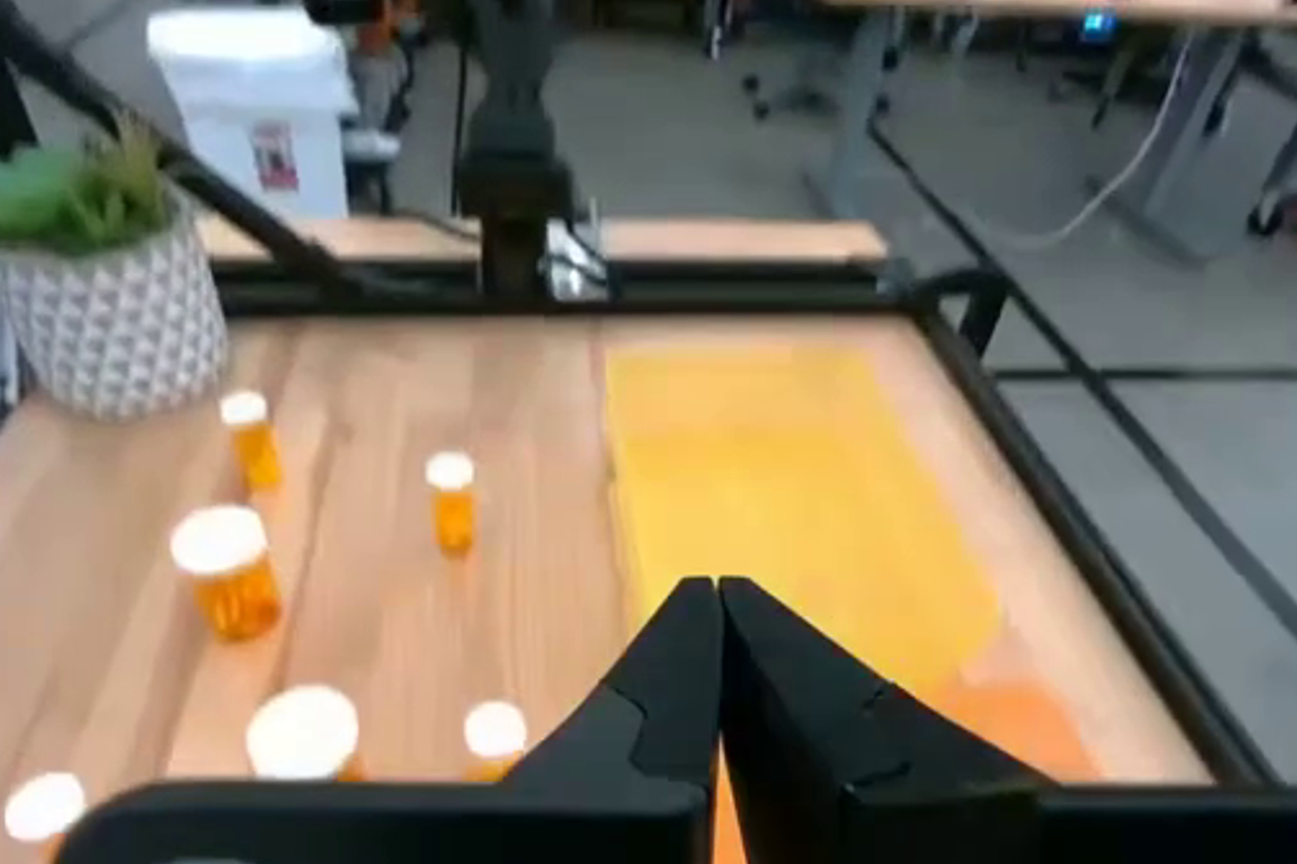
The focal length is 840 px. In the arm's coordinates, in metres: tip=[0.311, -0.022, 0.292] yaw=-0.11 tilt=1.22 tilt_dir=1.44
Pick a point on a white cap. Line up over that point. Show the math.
White cap: at (302, 728)
Where the gripper would land: below the picture
Error right in the picture ≈ -0.139 m
Error up in the picture ≈ 0.126 m
Picture right, in the arm's axes = (cos(yaw), sin(yaw)) = (cos(-0.11), sin(-0.11)) = (0.994, -0.110)
Picture up, in the arm's axes = (-sin(yaw), cos(yaw)) = (0.110, 0.994)
Move = error right · picture right + error up · picture up = -0.139 · (0.994, -0.110) + 0.126 · (0.110, 0.994) = (-0.124, 0.141) m
New position = tip + move = (0.311, -0.022) + (-0.124, 0.141) = (0.187, 0.119) m
Distance to move = √((-0.124)² + 0.141²) = 0.188 m
Lined up to begin with (within 0.02 m)? 0.188 ≥ 0.02, so no
